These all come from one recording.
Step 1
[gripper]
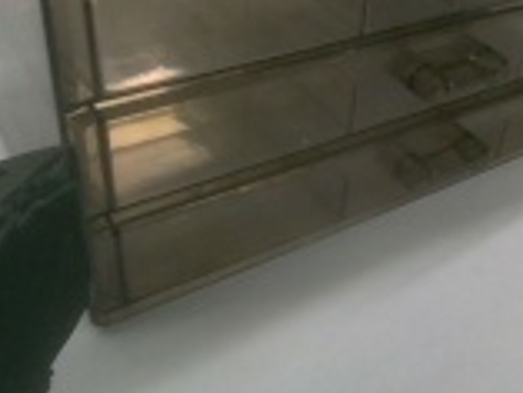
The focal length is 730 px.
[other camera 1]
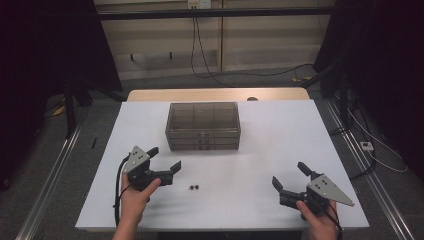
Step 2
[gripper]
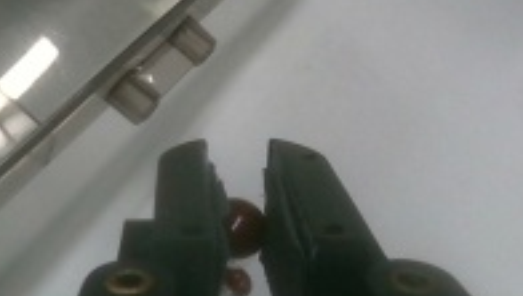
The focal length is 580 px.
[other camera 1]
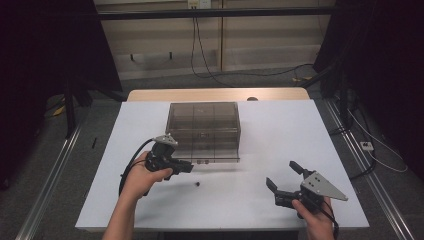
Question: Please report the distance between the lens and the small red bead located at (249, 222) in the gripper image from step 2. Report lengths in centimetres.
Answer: approx. 9.3 cm

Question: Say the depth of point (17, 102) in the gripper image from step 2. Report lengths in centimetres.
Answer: approx. 17.5 cm

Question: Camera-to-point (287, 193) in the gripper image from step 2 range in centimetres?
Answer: approx. 8.9 cm

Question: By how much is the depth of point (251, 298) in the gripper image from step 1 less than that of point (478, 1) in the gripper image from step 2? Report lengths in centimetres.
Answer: 7.6 cm

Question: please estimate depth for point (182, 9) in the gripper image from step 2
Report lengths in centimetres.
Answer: approx. 14.0 cm

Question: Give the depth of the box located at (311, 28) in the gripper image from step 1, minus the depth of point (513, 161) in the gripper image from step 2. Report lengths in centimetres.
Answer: -7.1 cm

